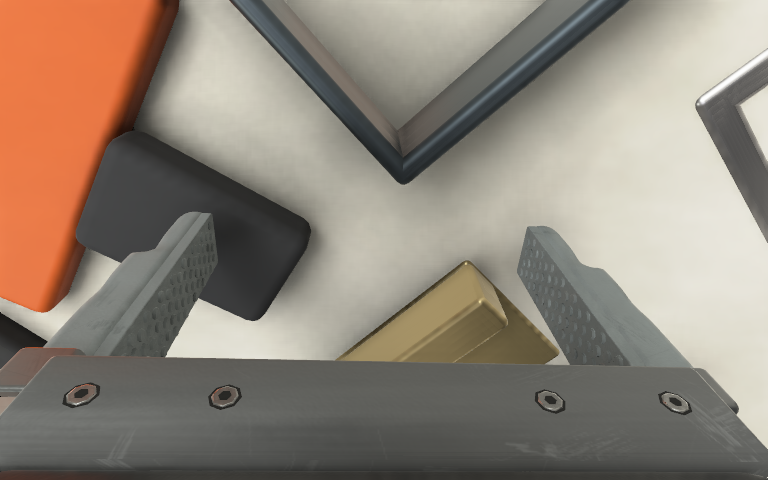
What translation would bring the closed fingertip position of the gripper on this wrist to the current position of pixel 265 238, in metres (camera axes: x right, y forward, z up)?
(-0.041, 0.009, 0.002)

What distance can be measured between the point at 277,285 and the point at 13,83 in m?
0.113

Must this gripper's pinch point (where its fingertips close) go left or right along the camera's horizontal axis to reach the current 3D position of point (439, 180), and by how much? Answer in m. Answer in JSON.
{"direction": "right", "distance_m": 0.028}

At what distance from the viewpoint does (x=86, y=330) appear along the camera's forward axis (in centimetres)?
9.7

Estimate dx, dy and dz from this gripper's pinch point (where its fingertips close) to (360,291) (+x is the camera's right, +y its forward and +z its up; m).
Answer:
(-0.007, 0.050, -0.023)

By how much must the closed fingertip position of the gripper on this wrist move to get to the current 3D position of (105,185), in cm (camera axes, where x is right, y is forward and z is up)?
(-9.6, -0.2, 2.1)

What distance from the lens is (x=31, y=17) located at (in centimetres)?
14.3

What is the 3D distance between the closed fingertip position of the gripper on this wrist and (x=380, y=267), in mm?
45

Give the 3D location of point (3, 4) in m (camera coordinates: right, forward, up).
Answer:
(-0.120, 0.141, 0.074)

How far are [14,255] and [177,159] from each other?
8.3cm

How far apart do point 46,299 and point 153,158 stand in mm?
90

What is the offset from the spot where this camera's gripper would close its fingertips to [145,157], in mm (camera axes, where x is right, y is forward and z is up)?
(-80, -4, 31)

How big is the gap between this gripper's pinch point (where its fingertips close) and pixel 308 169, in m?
0.045

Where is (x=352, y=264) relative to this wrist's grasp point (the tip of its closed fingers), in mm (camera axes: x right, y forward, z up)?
(-10, 43, -10)

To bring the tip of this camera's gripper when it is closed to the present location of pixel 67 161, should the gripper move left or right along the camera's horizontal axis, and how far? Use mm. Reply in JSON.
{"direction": "left", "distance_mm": 112}

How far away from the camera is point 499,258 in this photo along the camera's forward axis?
0.679ft

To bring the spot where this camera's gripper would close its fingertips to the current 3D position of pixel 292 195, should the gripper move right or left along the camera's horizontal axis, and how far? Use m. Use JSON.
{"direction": "left", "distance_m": 0.034}

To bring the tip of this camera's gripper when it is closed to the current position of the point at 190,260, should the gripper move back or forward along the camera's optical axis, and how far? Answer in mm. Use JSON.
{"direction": "back", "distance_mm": 30}

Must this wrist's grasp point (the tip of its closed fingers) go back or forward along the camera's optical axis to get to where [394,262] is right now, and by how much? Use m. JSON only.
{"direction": "forward", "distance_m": 0.043}

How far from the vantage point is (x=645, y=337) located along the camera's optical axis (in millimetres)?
107
